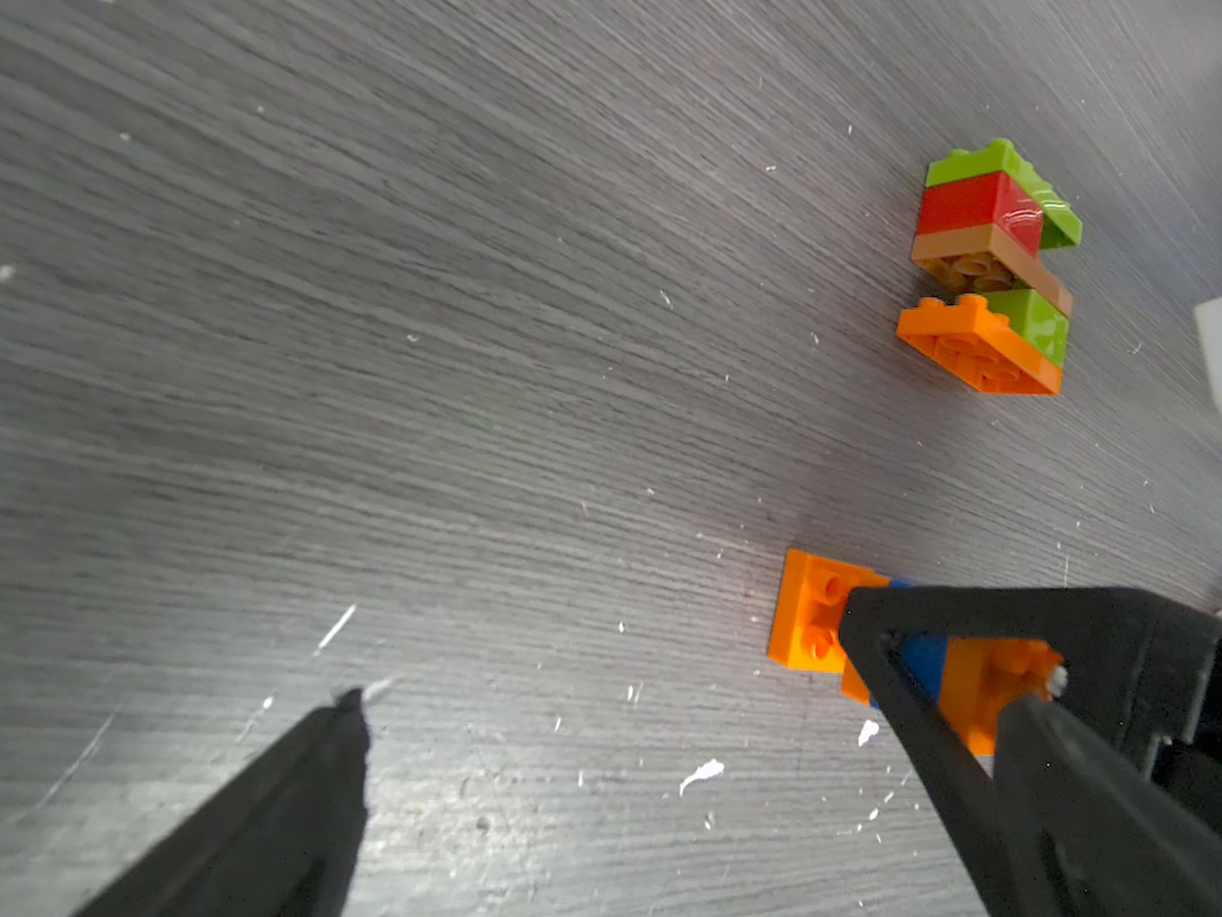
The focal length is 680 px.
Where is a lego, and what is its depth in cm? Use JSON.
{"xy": [974, 259], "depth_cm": 24.4}
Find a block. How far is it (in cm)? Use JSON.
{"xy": [968, 340], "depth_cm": 23.9}
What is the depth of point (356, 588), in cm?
14.1
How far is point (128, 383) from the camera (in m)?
0.119
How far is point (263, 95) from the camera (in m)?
0.132
